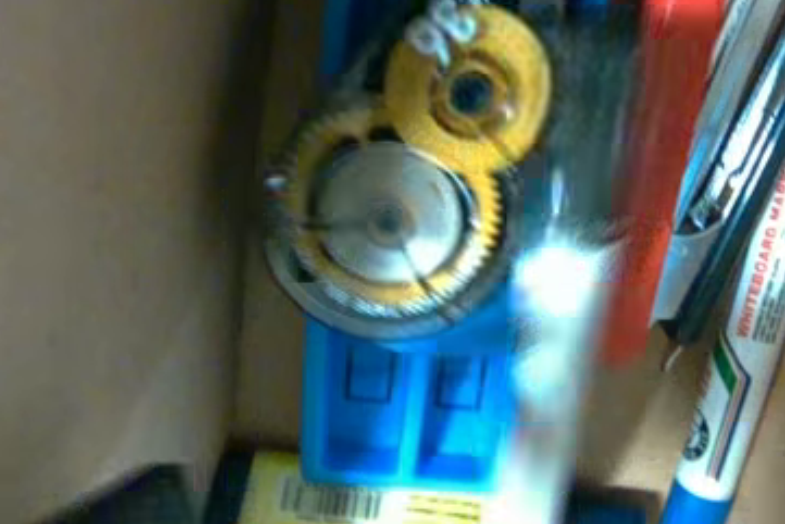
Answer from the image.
If the whiteboard marker at column 762, row 333 and the yellow stick at column 383, row 514 were accidentally swapped, on which side of the whiteboard marker at column 762, row 333 would the yellow stick at column 383, row 514 then be, right or left? Return JSON.
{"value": "right"}
Suppose the photo is turned upside down. Does the yellow stick at column 383, row 514 end up nearer the bottom than the whiteboard marker at column 762, row 333? Return JSON.
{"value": "no"}
Seen by the camera, which item is not farther left, the whiteboard marker at column 762, row 333 or the yellow stick at column 383, row 514? Return JSON.
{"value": "the whiteboard marker"}
Does reaching the yellow stick at column 383, row 514 with the camera take a longer move than reaching the yellow wheel at column 396, row 190? Return JSON.
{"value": "yes"}
Compared with the yellow stick at column 383, row 514, does the yellow wheel at column 396, row 190 need the focus ring turned more toward minimum focus? Return JSON.
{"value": "yes"}
